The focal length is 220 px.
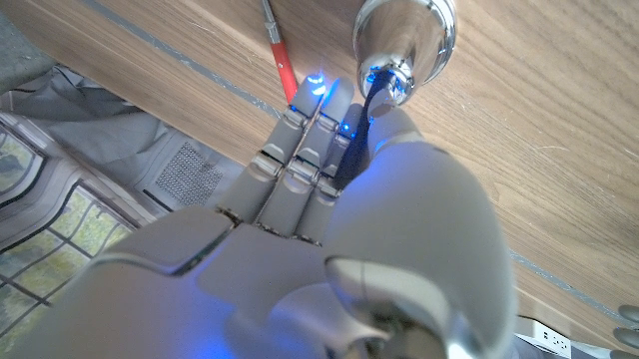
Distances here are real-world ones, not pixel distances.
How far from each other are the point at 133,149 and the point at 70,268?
0.23 meters

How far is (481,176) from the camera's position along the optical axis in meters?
0.25

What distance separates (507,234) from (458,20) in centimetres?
30.7

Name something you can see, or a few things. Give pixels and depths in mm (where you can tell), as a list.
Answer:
- shiny bell (405, 36)
- red-handled fork (278, 50): 209 mm

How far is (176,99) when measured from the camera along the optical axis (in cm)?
39.0

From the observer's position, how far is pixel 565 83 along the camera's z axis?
0.497 ft

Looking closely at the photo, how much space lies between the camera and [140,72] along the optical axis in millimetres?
364

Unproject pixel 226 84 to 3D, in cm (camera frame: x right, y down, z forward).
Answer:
(-13.2, -12.9, 30.0)

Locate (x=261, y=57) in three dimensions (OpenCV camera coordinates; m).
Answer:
(-0.067, -0.129, 0.238)

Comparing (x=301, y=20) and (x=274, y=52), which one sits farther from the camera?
(x=274, y=52)

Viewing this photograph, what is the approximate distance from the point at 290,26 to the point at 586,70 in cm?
21.4

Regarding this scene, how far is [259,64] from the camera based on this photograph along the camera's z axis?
9.72 inches

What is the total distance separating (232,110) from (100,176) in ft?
0.99

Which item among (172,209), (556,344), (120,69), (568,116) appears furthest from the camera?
(556,344)

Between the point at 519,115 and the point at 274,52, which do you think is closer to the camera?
the point at 519,115

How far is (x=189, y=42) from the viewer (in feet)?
0.86

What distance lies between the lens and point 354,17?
0.17 metres

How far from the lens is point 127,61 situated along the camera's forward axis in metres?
0.35
